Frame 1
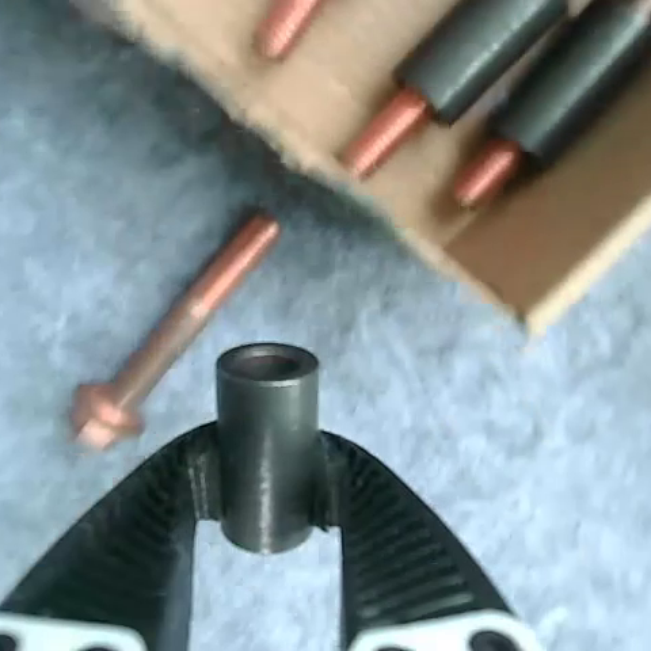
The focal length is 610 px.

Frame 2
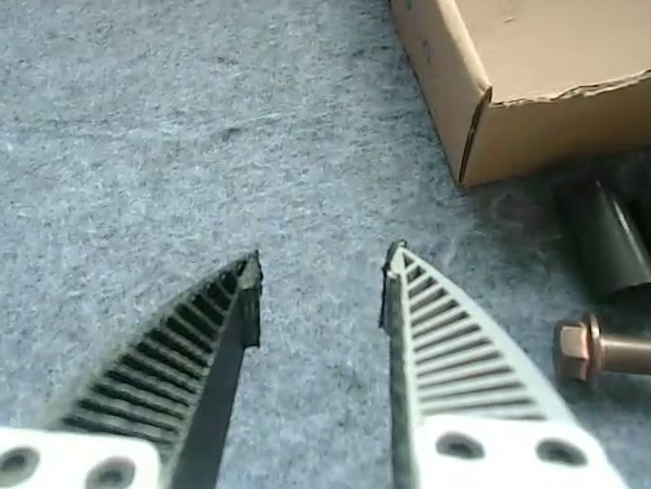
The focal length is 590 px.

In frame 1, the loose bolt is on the left.
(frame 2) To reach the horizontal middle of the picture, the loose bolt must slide left.
